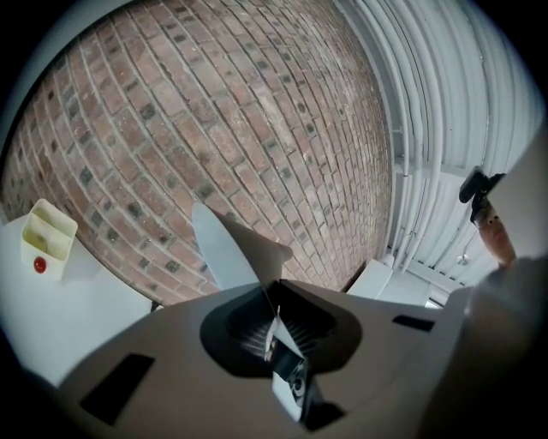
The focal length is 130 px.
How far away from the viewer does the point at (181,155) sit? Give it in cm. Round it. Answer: 26 centimeters
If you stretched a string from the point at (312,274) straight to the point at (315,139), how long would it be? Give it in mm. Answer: 698 millimeters
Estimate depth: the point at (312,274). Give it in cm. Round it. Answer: 72 centimeters
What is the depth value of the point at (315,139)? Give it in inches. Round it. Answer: 17 inches
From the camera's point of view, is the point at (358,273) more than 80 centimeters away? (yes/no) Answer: yes
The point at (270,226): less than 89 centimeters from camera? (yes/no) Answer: yes
